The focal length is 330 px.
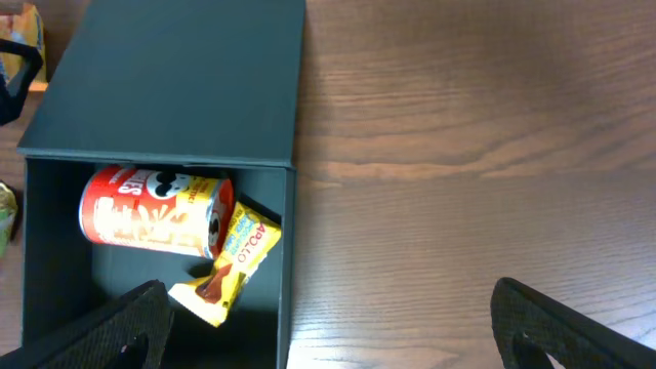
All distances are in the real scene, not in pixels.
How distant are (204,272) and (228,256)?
1.73 inches

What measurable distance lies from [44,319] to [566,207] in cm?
48.4

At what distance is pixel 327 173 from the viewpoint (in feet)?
1.074

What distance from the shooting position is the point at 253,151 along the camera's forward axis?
0.247 m

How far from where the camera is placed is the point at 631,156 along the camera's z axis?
1.095ft

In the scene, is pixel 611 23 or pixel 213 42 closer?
pixel 213 42

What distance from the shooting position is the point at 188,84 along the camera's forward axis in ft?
0.894

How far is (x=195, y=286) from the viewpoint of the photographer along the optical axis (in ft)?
0.982

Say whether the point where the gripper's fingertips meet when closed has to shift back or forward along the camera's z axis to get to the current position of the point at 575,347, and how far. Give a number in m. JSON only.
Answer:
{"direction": "back", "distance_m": 0.032}

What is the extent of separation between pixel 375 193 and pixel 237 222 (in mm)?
135

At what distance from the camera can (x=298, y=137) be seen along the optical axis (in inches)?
12.83

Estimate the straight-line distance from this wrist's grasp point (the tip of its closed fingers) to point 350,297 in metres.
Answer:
0.250

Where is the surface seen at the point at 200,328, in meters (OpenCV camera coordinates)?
(-0.123, 0.144, 0.326)

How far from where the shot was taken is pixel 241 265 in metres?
0.304

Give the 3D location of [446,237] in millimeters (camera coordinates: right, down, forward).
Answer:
(121, 54, 331)

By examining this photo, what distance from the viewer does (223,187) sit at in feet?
0.937

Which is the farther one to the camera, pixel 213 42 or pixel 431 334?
pixel 431 334

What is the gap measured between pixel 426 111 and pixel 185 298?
29.0 cm

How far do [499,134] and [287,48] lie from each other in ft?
0.730

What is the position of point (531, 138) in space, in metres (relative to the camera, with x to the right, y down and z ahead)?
(0.207, -0.044, 0.331)

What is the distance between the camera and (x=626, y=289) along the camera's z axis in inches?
13.25

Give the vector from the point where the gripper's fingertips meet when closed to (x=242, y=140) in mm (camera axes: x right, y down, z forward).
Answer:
(-62, -66, 156)

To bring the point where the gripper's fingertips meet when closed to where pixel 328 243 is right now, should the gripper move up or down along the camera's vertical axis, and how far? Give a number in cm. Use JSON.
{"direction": "down", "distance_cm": 2.5}

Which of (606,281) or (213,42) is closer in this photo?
(213,42)

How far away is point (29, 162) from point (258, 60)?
0.624 feet
